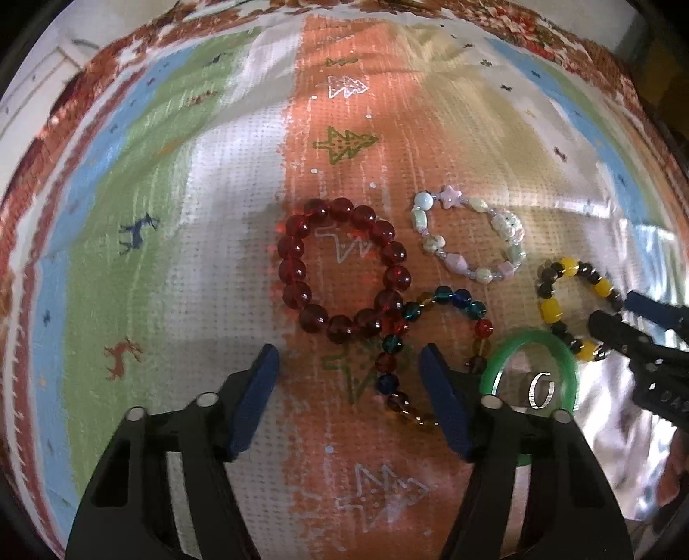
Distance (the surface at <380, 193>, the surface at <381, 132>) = 5.7 cm
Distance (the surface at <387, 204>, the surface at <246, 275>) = 8.5 cm
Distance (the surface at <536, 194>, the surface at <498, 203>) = 4.0 cm
